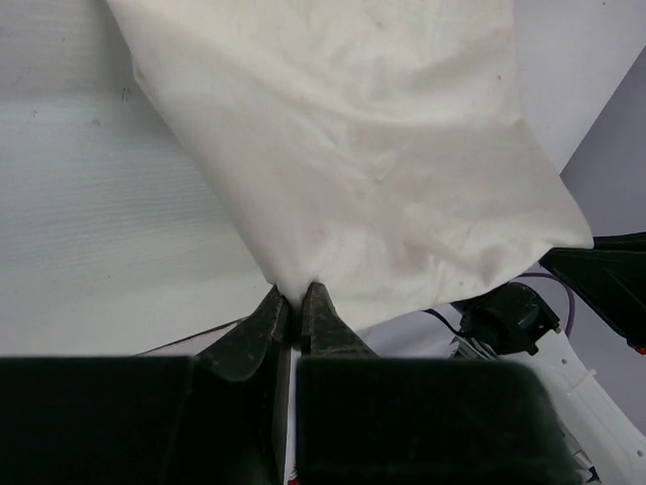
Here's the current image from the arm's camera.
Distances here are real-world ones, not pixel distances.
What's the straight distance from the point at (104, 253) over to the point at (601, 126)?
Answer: 73.0cm
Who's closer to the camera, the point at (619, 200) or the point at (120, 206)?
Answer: The point at (120, 206)
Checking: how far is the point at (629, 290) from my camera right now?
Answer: 24.8cm
